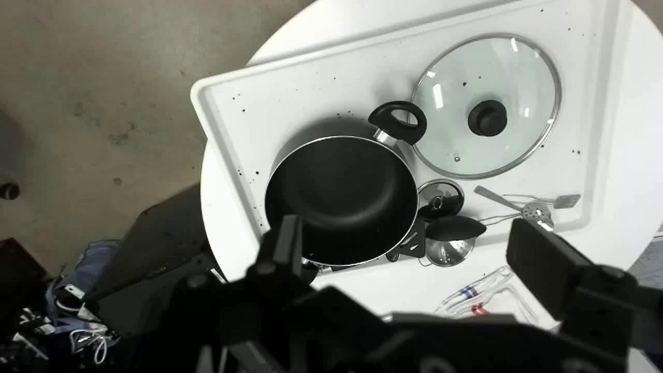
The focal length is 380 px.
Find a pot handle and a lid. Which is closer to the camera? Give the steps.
Pot handle: pixel (404, 131), depth ≈ 53.8 cm
Lid: pixel (487, 95), depth ≈ 62.8 cm
Compare the depths: 53.8 < 62.8
Closer: pot handle
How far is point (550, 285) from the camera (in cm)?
13.2
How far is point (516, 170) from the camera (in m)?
0.705
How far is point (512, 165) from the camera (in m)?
0.697
